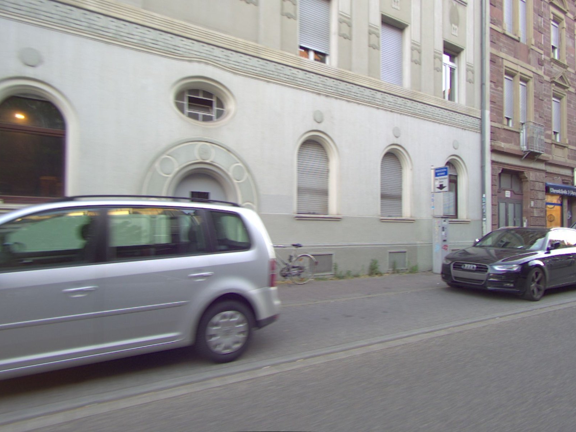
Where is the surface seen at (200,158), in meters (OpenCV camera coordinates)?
(-1.89, -1.19, 7.62)

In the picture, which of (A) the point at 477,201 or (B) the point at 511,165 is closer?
(A) the point at 477,201

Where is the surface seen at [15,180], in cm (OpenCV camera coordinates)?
(-755, -96, 956)

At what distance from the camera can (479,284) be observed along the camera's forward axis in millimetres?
7324

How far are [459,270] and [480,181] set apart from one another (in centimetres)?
681

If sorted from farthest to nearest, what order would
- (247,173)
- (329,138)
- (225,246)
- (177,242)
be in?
1. (329,138)
2. (247,173)
3. (225,246)
4. (177,242)

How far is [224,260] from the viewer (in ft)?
12.0

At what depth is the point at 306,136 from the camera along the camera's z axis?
374 inches

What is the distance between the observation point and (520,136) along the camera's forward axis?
15080 mm

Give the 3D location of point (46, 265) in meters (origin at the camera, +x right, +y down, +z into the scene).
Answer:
(-2.02, 0.40, 2.90)

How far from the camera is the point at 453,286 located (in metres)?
8.08

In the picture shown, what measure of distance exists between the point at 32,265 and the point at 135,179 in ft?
14.3

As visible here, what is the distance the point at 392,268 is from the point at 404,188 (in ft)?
8.22

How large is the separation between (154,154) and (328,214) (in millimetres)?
4567

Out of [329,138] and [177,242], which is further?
[329,138]

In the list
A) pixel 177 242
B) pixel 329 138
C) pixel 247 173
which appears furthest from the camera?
pixel 329 138

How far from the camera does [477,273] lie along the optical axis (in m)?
7.07

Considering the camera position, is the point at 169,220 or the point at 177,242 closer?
the point at 177,242

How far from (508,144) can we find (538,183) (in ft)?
9.11

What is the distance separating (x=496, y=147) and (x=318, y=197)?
8.11 metres

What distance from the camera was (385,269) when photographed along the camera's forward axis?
407 inches

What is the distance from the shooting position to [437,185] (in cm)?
1101

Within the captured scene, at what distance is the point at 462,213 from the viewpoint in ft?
42.0
